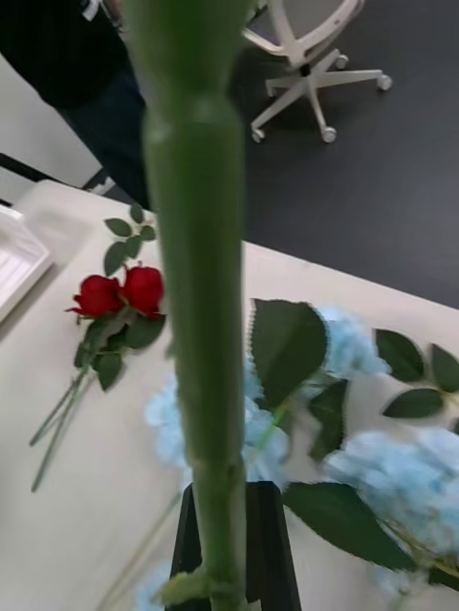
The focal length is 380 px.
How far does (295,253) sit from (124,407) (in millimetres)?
1104

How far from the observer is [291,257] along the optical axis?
538 mm

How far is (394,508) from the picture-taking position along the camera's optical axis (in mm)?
272

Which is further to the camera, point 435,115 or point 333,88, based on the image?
point 333,88

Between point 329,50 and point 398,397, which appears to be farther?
point 329,50

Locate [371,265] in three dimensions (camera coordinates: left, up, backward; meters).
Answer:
(-0.517, 0.145, -1.320)

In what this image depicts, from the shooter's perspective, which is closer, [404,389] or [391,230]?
[404,389]

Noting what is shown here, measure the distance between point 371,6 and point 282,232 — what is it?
5.981 feet

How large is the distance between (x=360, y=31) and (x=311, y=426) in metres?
2.575

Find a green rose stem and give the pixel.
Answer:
(195, 316)

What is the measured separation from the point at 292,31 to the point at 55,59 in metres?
1.093

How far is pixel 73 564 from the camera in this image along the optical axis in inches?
16.70

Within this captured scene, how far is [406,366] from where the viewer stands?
0.391 meters

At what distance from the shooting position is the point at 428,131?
5.096ft

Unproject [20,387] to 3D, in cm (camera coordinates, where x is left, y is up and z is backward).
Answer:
(33.8, -13.3, -61.8)

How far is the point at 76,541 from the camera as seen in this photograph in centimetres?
43.7

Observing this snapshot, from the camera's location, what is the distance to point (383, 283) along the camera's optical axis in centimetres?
127.1

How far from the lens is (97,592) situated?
0.398m
